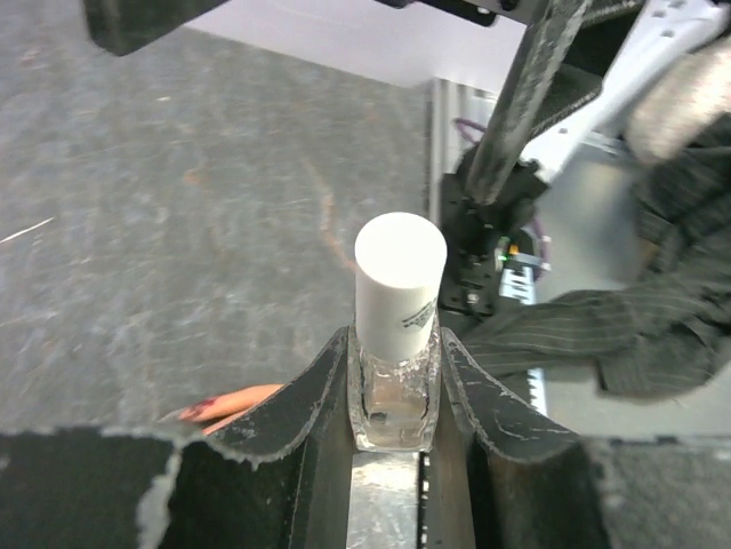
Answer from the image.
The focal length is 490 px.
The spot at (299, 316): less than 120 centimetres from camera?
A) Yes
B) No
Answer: A
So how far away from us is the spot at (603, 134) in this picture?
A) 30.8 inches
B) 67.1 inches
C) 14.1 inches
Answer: A
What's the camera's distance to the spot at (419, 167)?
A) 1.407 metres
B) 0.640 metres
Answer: B
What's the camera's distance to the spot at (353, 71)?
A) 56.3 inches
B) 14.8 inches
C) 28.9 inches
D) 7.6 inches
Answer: C
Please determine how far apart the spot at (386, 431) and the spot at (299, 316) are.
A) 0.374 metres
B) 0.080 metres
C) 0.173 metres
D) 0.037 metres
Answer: A
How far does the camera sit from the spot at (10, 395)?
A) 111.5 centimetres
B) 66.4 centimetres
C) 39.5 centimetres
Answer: C
